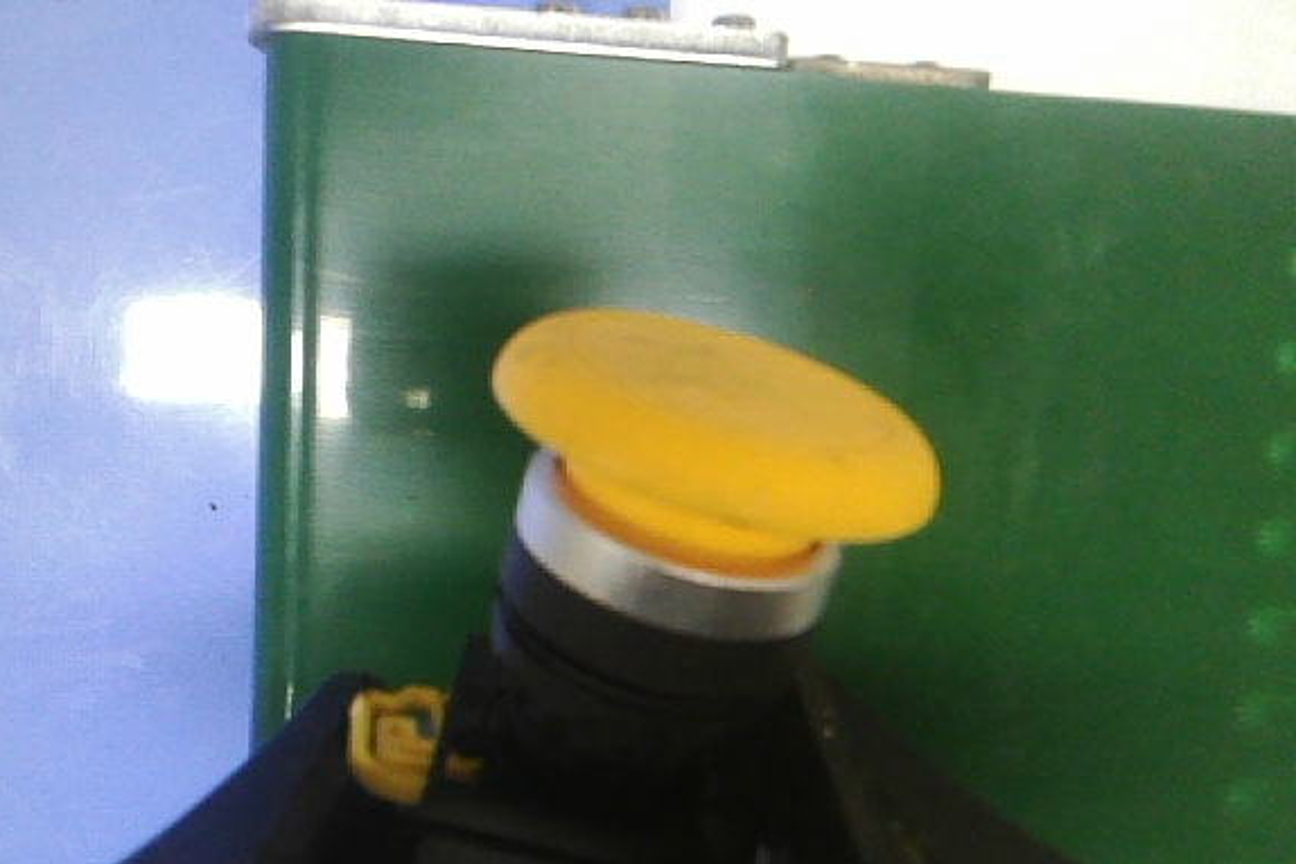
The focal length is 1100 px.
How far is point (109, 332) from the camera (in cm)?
23.1
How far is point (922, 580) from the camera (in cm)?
18.2
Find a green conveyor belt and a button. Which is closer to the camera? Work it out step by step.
Green conveyor belt: at (1073, 452), depth ≈ 18.1 cm
Button: at (723, 441), depth ≈ 10.3 cm
Comparison: 10.3 < 18.1
Answer: button
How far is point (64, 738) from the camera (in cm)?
24.0
